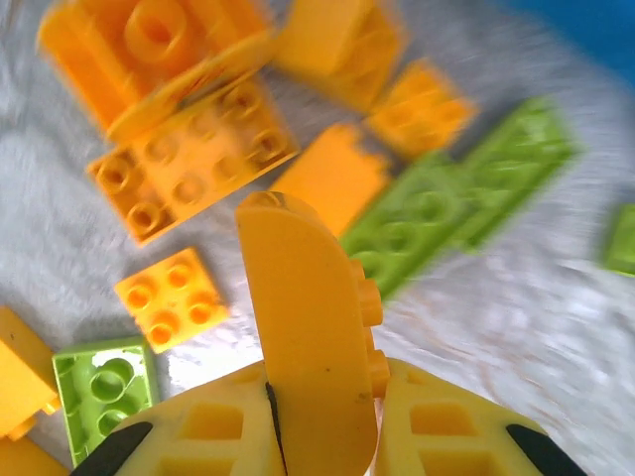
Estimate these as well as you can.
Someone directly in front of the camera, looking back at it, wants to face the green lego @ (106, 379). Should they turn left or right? right
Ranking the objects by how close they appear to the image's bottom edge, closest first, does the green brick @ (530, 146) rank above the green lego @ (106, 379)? no
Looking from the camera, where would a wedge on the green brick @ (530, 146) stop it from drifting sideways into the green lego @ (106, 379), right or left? left
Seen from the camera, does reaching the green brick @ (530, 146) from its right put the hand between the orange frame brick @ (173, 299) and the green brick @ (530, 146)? no
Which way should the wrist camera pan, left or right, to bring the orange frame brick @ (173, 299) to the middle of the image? left
